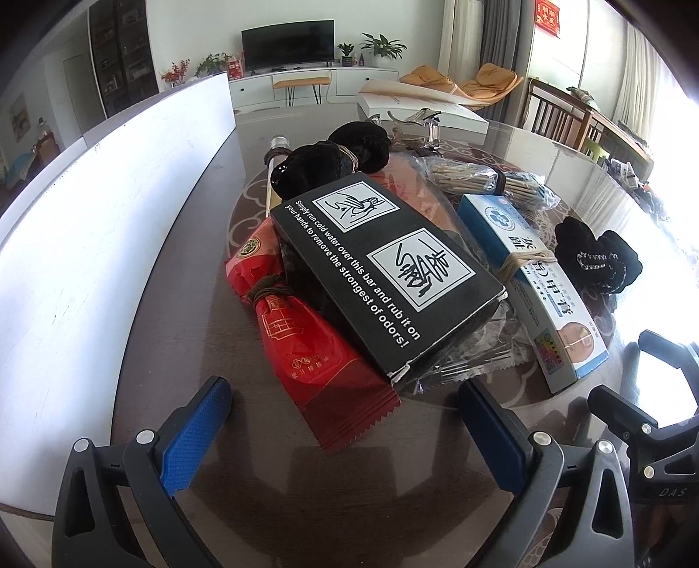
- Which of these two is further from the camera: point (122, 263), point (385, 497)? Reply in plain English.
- I think point (122, 263).
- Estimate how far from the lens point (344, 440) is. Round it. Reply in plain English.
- Point (344, 440) sits about 9 cm away.
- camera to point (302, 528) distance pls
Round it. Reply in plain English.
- It's about 8 cm away.
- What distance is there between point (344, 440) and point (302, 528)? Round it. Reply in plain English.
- roughly 5 cm
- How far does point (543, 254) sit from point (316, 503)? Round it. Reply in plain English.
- It's about 19 cm.
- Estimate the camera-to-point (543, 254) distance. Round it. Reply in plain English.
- I'd estimate 14 cm.
